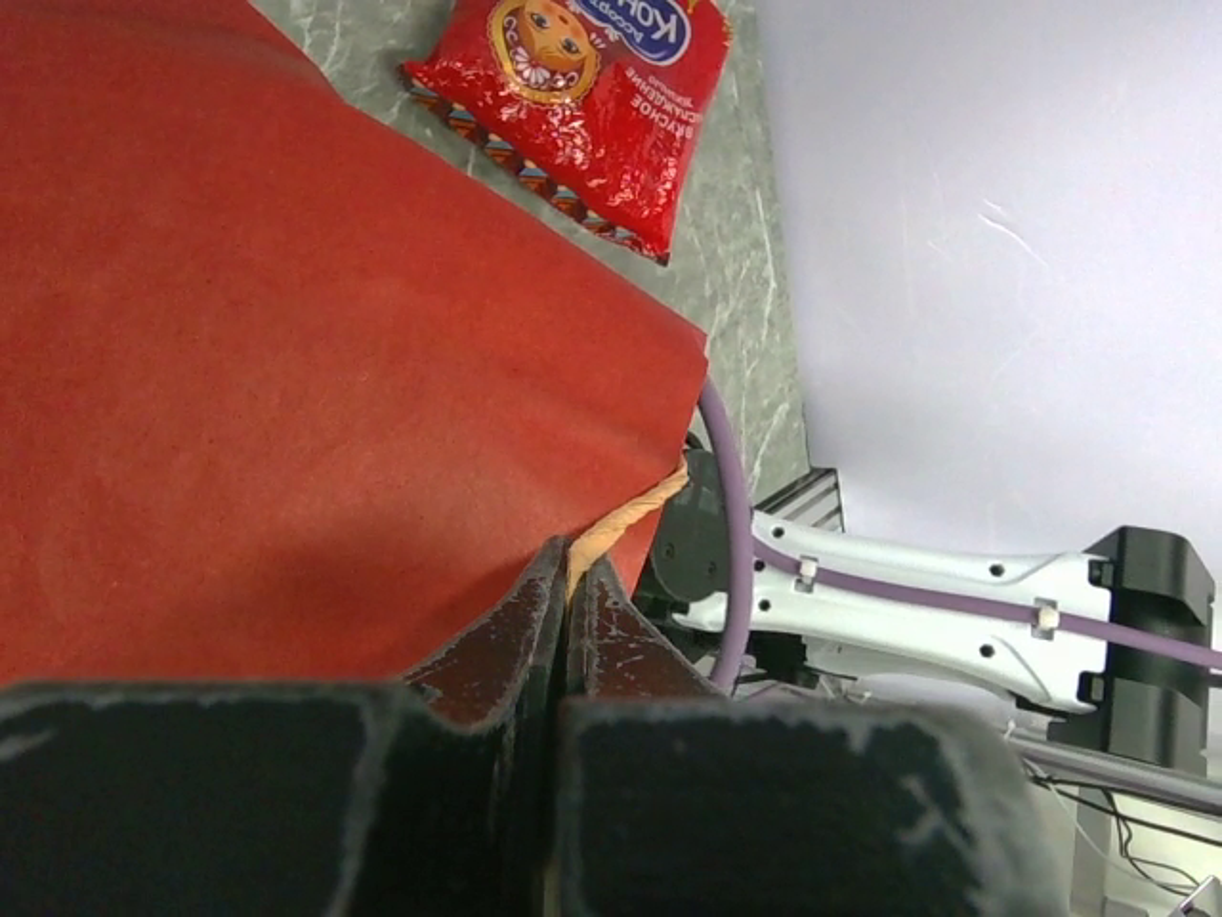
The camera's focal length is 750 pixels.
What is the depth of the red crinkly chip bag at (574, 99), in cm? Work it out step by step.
Physical span ≈ 17.6 cm
Edges: (431, 57), (697, 135)
Span in the image = sqrt((697 - 431)^2 + (135 - 57)^2) = 277 px
Distance = focal length * physical span / span in the image = 750 * 17.6 / 277 = 47.7 cm
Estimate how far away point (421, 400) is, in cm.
17.0
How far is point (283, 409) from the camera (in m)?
0.16
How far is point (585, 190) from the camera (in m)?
0.48
